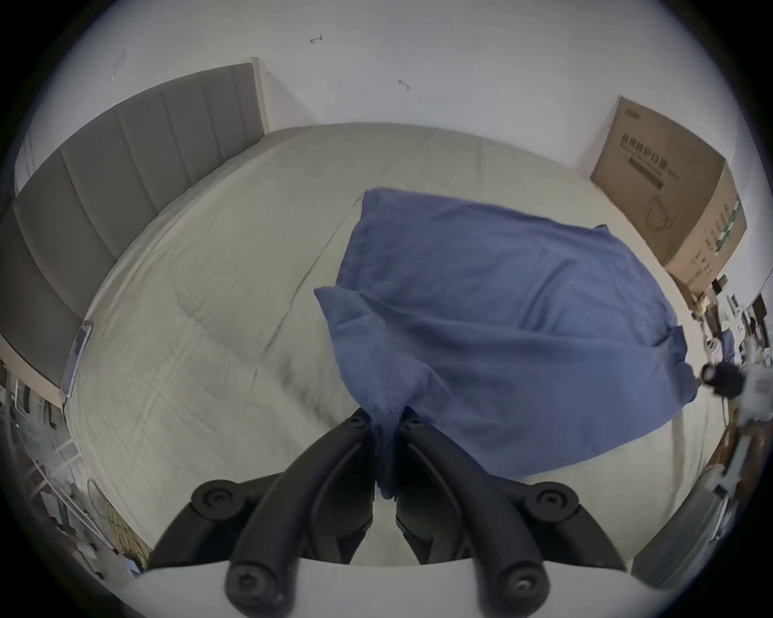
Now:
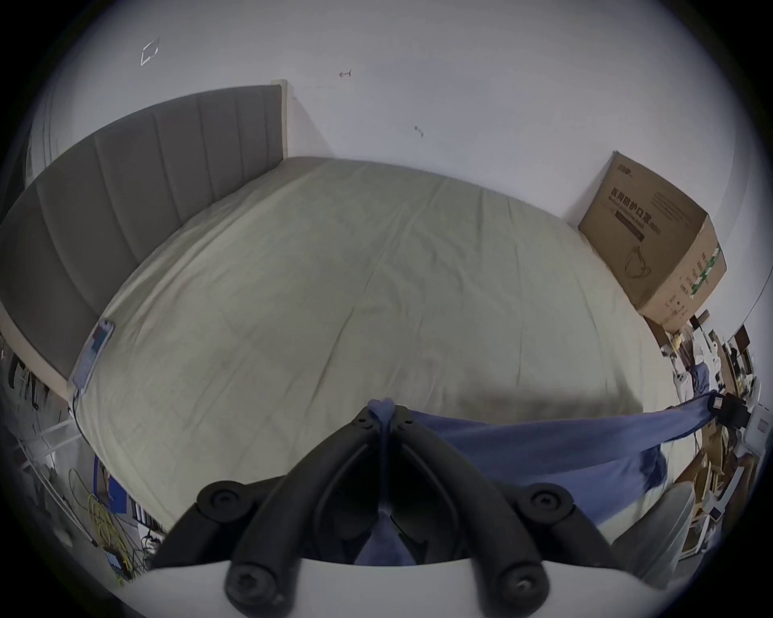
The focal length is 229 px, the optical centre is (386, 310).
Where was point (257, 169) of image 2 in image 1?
[235, 147]
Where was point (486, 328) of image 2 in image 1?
[497, 276]
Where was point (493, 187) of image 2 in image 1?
[493, 137]
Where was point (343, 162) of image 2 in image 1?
[326, 127]
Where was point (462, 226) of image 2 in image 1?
[459, 169]
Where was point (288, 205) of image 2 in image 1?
[260, 172]
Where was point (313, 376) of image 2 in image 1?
[261, 352]
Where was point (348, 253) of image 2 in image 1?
[319, 205]
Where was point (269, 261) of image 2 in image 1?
[231, 228]
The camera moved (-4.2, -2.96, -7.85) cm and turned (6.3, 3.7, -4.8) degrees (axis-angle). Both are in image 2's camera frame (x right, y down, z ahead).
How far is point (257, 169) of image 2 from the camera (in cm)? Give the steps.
Same point in image 1: (235, 147)
Lens distortion: too large to triangulate
Depth by eye ≈ 66.4 cm
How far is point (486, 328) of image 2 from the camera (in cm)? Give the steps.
Same point in image 1: (497, 276)
Lens distortion: too large to triangulate
Depth by eye ≈ 33.0 cm
